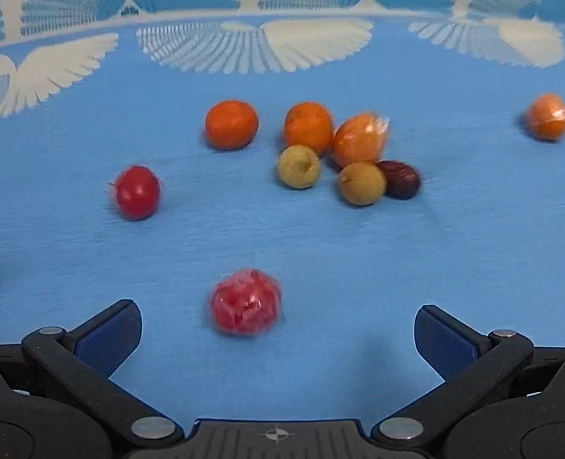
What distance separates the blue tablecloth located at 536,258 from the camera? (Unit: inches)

8.1 inches

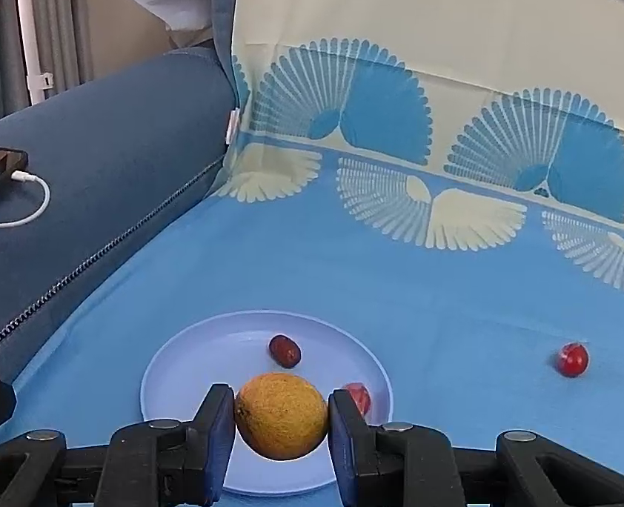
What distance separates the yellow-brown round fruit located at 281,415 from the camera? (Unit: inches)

4.9 inches

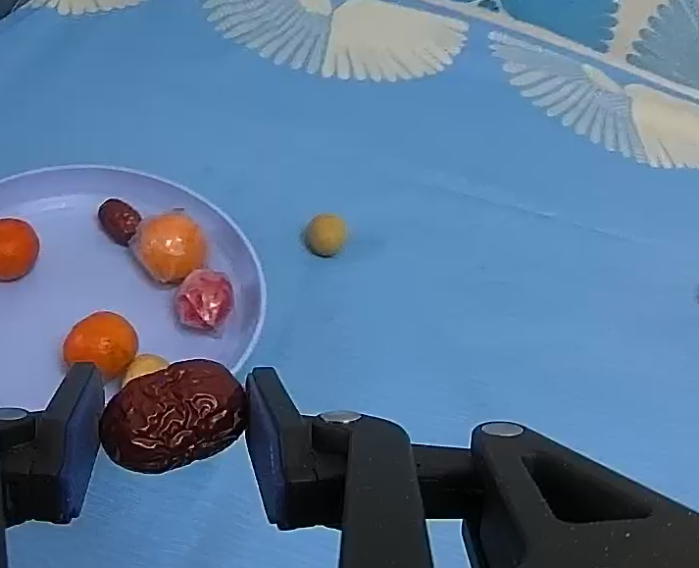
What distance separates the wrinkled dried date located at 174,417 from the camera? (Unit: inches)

5.0 inches

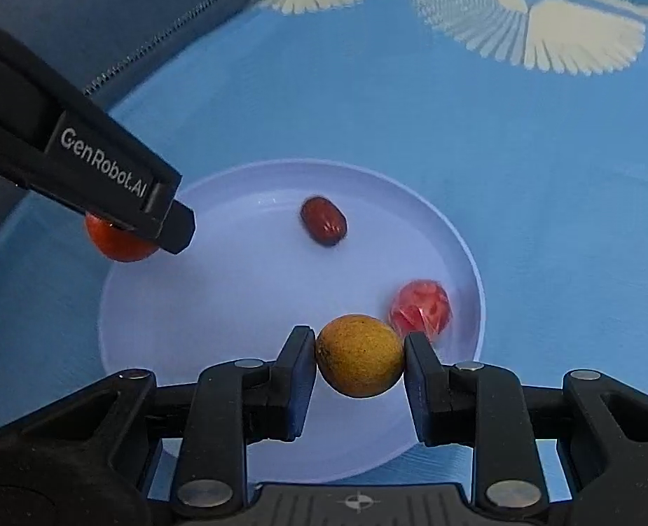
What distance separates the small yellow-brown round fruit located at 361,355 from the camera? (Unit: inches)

5.0 inches

